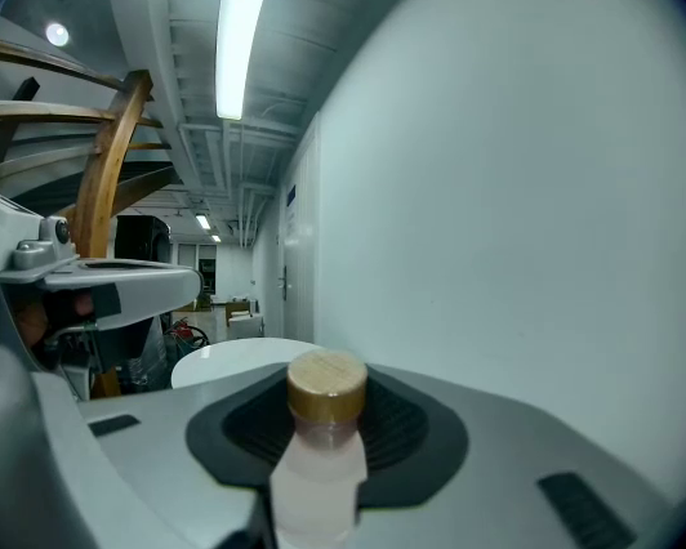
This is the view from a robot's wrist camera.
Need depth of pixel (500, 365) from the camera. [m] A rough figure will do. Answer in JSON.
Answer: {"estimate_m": 0.25}
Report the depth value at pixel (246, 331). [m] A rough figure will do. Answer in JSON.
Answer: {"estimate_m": 2.65}
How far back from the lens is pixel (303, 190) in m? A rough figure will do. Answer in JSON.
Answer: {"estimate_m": 1.05}
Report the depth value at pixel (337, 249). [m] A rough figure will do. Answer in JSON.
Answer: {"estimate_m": 0.71}
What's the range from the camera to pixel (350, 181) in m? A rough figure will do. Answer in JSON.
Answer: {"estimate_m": 0.62}
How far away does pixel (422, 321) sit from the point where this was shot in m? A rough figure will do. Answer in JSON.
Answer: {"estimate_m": 0.39}
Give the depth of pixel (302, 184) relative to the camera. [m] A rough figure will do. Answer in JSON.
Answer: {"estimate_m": 1.08}
